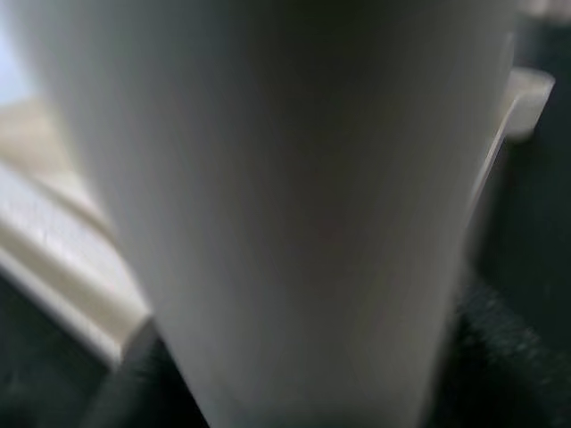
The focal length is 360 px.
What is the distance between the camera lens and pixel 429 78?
2.64 inches

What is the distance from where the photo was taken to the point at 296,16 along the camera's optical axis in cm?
4.1

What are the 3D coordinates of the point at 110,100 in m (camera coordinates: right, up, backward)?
(-0.032, 0.021, -0.067)

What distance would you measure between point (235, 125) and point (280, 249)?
0.69 inches

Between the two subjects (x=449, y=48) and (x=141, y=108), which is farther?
(x=449, y=48)

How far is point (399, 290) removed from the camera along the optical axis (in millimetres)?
64

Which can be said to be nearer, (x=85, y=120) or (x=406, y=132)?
(x=406, y=132)

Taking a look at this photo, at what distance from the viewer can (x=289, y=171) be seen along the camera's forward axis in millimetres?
47

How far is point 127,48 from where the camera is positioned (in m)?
0.05

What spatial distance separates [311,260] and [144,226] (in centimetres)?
2.9

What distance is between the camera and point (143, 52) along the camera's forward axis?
0.05m

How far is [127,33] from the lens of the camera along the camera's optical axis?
0.173 ft

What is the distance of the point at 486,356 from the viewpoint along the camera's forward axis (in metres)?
0.06

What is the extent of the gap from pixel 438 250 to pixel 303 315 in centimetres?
3.6

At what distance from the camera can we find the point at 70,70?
80mm

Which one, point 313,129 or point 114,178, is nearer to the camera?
point 313,129

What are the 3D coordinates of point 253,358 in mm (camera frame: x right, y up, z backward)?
(-4, -22, -54)

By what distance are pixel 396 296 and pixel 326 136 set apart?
3.4 centimetres

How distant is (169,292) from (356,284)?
0.03m

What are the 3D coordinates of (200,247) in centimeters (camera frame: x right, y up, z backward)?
(-1.2, -0.5, -5.1)

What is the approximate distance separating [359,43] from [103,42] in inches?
1.72
